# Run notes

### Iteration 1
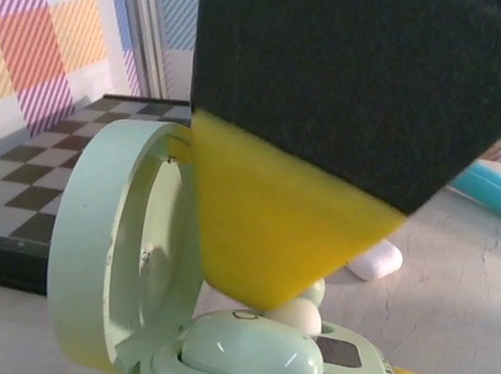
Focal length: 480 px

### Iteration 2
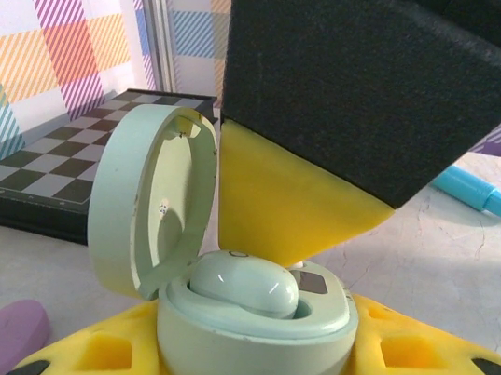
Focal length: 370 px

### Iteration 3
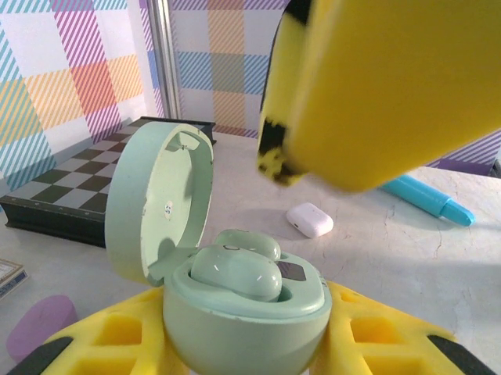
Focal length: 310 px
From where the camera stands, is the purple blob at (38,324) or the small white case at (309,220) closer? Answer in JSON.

{"answer": "purple blob"}

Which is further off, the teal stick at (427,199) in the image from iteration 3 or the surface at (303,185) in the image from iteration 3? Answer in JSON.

{"answer": "surface at (303,185) in the image from iteration 3"}

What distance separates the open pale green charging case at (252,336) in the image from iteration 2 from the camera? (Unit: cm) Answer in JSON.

{"answer_cm": 5.6}

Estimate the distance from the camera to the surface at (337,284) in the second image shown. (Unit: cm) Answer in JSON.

{"answer_cm": 8.2}

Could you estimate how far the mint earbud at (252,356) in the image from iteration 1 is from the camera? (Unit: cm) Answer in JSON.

{"answer_cm": 6.2}

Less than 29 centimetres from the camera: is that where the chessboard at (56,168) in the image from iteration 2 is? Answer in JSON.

{"answer": false}

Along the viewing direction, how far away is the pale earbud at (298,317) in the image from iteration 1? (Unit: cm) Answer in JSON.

{"answer_cm": 8.6}

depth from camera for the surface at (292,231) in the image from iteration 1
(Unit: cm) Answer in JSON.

{"answer_cm": 7.5}

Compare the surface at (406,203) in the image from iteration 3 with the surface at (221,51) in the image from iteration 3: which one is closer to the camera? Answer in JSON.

{"answer": "surface at (406,203) in the image from iteration 3"}

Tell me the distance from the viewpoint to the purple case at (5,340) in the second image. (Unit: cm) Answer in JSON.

{"answer_cm": 26.4}

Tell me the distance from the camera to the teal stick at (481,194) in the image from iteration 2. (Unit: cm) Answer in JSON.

{"answer_cm": 41.6}

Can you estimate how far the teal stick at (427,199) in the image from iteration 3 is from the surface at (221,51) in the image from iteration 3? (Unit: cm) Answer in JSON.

{"answer_cm": 53.3}

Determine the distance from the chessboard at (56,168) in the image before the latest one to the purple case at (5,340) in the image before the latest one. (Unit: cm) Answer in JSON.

{"answer_cm": 22.7}

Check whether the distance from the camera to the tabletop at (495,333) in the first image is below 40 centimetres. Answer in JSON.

{"answer": true}

